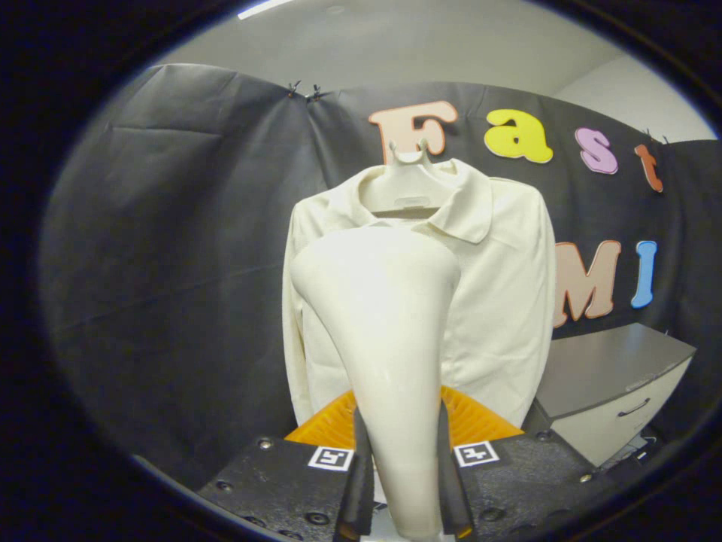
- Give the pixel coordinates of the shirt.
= <496, 301>
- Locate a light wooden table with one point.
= No light wooden table visible.
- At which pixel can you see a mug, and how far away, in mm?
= Not in this picture.
